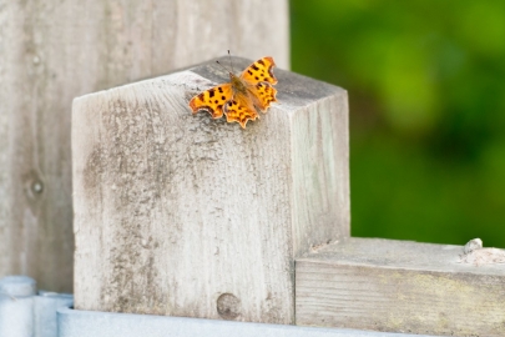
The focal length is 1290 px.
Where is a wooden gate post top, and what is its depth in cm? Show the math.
Position in the image: (205, 195)
Endpoints: (75, 235), (347, 155)
Size in the image = sqrt((347 - 75)^2 + (235 - 155)^2) = 284 px
True size: about 14.6 cm
Depth = focal length * true size / size in the image = 1290 * 14.6 / 284 = 66.3 cm
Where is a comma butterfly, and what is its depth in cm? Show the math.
Position in the image: (241, 94)
Endpoints: (193, 112), (274, 78)
Size in the image = sqrt((274 - 193)^2 + (112 - 78)^2) = 88 px
True size: about 4.4 cm
Depth = focal length * true size / size in the image = 1290 * 4.4 / 88 = 64.5 cm
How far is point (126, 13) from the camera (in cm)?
76.8
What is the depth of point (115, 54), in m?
0.77
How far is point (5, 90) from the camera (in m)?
0.77
